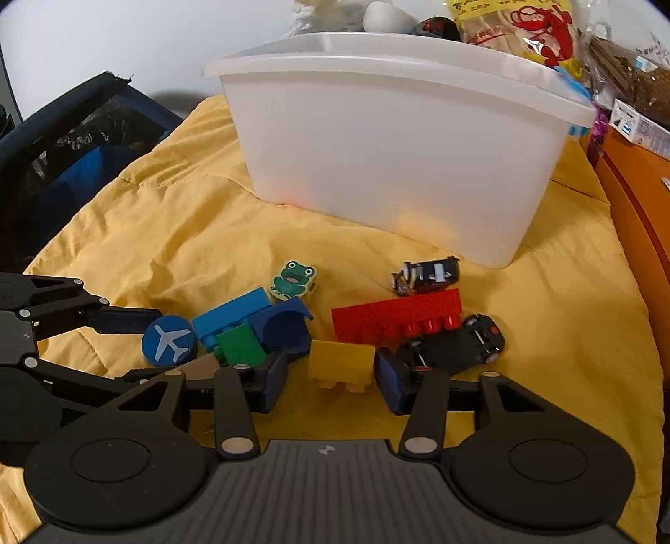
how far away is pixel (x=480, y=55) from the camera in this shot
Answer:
~21.7 centimeters.
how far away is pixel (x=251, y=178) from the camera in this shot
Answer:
~27.4 centimeters.
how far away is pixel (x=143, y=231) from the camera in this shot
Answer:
~26.1 centimeters.
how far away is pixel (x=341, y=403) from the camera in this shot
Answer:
~15.8 centimeters.
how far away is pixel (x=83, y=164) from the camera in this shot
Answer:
~47.7 centimeters.
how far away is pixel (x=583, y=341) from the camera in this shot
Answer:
~15.9 centimeters.
